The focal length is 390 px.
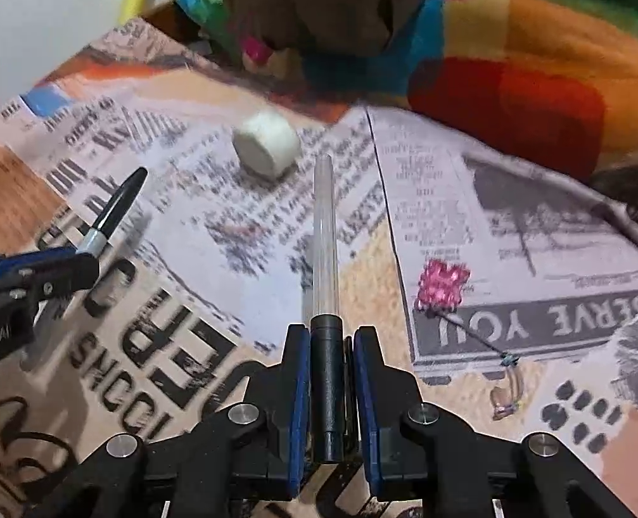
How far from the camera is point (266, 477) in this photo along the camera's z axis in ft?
0.210

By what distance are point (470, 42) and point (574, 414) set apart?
281mm

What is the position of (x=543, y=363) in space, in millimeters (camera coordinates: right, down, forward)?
(102, 49, 153)

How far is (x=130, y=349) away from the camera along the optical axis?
0.185 metres

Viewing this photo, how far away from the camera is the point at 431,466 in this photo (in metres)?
0.063

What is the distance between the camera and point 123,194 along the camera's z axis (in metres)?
0.199

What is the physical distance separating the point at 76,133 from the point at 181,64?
0.843 ft

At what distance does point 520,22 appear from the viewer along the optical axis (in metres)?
0.239

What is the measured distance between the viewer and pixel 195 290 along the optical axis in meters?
0.201

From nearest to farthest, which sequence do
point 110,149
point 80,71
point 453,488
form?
point 453,488, point 110,149, point 80,71

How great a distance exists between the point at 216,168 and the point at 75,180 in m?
0.141

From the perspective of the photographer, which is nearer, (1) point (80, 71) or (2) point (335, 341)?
(2) point (335, 341)

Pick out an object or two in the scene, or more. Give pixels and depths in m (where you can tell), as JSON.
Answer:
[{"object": "clear barrel", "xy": [322, 230]}, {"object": "thin cord", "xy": [472, 333]}, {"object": "multicoloured blanket", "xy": [559, 78], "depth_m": 0.236}]

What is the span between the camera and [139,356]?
0.182m

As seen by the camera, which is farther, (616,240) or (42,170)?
(42,170)

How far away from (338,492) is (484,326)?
98 mm

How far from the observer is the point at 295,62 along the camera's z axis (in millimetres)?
404

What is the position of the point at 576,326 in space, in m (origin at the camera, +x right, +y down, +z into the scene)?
(0.125, 0.034, 0.159)
